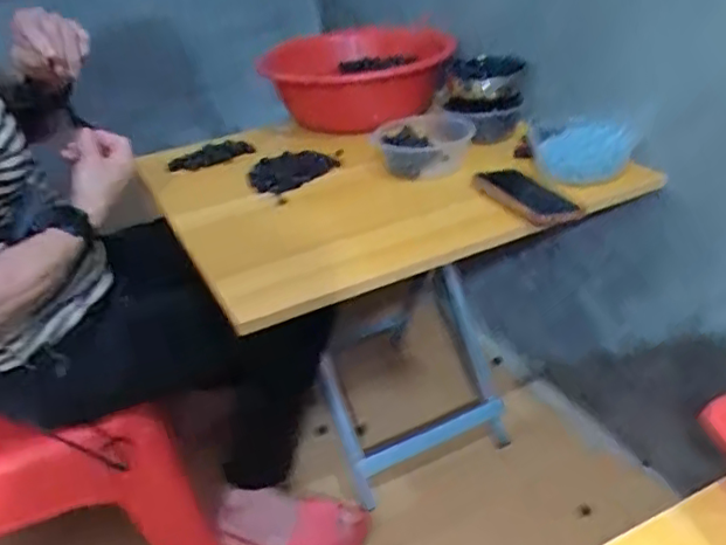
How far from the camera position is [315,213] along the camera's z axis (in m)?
0.88

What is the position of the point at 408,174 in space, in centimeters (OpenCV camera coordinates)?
(6.7, -14.2, 99.3)

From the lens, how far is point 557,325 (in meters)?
1.29

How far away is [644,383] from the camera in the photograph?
3.563 ft

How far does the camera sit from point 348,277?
2.476ft

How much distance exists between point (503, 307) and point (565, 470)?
1.087 ft

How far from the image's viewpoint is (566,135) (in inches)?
38.05

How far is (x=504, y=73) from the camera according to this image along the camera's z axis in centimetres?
109.2

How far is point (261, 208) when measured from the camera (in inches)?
35.38

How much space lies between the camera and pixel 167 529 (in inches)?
38.25

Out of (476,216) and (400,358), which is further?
(400,358)

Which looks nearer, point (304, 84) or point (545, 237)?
point (304, 84)

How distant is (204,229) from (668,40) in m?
0.76

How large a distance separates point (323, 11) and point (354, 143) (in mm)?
1189

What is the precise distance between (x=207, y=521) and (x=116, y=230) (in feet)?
1.46

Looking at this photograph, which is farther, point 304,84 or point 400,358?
point 400,358

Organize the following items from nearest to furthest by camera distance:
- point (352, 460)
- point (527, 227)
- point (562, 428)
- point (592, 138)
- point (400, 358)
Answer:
point (527, 227), point (592, 138), point (352, 460), point (562, 428), point (400, 358)

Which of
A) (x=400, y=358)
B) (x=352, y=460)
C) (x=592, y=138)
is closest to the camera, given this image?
(x=592, y=138)

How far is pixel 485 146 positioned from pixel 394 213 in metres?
0.22

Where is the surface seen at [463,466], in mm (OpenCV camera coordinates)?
(172, 331, 1166)

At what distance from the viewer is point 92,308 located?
33.01 inches

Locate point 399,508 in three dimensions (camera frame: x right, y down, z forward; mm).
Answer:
(58, 380, 1097)

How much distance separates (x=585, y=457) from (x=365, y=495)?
1.223ft
